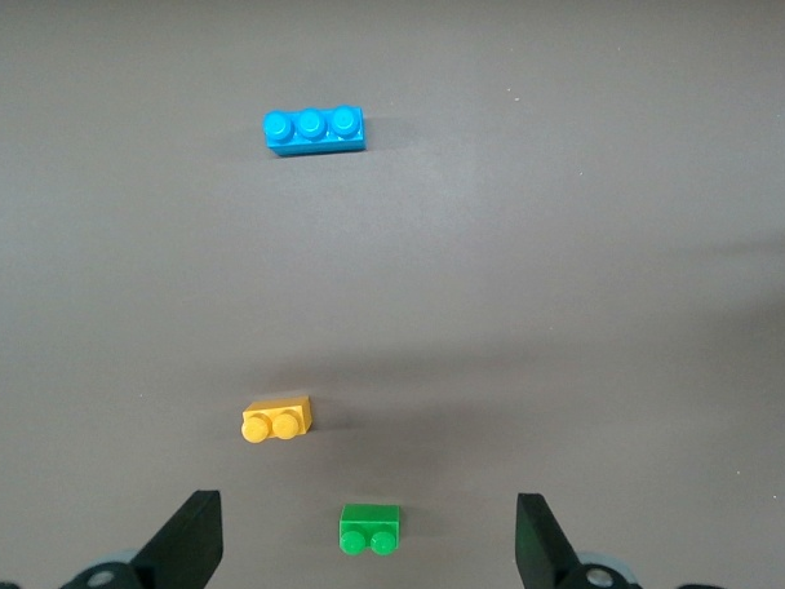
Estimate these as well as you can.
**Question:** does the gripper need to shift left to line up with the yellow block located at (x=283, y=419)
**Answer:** yep

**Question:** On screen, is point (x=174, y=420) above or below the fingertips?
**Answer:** above

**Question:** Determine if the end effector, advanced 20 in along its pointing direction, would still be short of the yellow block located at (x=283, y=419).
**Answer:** nope

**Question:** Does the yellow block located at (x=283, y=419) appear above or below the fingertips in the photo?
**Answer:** above

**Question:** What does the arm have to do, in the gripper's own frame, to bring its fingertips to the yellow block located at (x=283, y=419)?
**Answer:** 4.3 in to the left / 2.8 in down / 13.0 in forward

